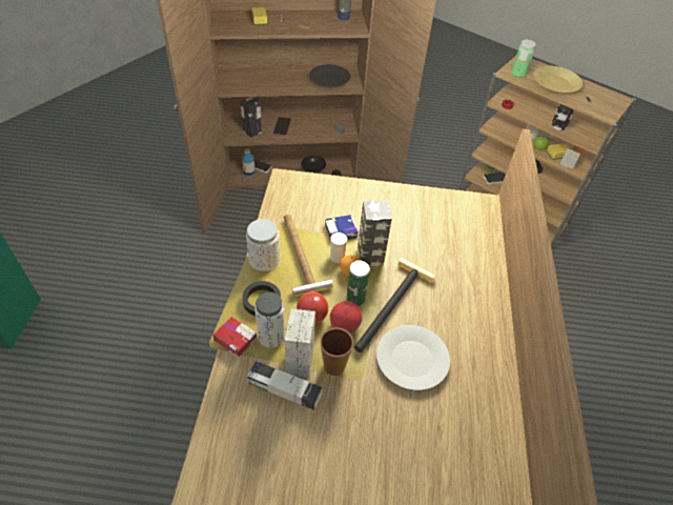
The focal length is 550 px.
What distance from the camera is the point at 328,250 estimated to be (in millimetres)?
1614

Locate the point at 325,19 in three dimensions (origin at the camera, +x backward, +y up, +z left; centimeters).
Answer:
(-260.1, 110.4, 5.2)

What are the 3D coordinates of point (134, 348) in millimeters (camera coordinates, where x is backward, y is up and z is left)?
(-2431, -426, 897)

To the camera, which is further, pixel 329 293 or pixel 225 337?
pixel 329 293

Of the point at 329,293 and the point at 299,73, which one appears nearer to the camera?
the point at 329,293

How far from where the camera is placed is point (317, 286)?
58.86 inches

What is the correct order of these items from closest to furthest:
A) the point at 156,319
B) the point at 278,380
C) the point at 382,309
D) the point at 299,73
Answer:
the point at 278,380 < the point at 382,309 < the point at 156,319 < the point at 299,73

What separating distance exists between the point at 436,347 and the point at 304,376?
34.7 centimetres

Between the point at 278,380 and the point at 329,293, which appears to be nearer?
the point at 278,380

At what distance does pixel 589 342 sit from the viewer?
2.572m

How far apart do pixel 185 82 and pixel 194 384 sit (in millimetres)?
1275

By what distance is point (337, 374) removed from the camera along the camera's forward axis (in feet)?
4.405

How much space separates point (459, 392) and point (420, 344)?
15.5 centimetres

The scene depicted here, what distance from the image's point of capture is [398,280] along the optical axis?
1.555 metres

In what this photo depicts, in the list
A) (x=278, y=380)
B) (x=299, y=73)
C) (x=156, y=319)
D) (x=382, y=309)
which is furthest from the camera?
(x=299, y=73)

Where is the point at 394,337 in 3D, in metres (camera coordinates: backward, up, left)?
(-1.418, -0.219, -0.151)

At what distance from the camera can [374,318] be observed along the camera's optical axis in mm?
1467

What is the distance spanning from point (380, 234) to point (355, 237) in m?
0.176

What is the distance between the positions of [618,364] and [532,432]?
153.5cm

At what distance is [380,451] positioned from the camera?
123.2 centimetres

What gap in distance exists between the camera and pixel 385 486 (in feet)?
3.882

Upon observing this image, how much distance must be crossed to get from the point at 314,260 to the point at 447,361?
473 millimetres

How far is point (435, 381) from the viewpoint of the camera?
1337 mm
